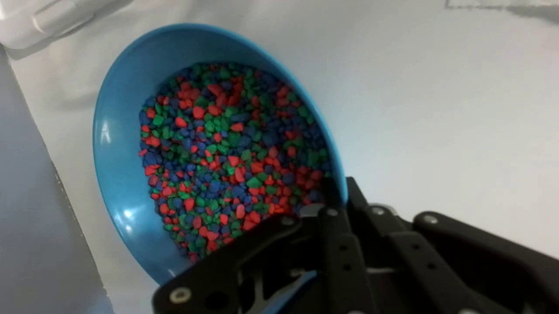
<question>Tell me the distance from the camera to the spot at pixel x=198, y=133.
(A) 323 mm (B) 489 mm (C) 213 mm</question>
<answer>C</answer>
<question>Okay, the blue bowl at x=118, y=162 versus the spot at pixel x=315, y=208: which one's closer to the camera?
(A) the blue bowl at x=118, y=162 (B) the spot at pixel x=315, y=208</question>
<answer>B</answer>
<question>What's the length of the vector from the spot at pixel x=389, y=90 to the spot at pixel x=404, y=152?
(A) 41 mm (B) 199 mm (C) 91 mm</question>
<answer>A</answer>
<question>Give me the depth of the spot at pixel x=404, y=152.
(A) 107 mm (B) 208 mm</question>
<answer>B</answer>
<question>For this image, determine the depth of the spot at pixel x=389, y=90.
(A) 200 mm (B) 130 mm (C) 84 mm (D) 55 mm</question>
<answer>A</answer>
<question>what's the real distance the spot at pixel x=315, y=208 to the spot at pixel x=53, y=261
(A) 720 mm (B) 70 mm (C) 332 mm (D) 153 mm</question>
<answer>C</answer>
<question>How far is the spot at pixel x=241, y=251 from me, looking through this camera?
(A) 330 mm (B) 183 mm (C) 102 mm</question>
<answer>C</answer>
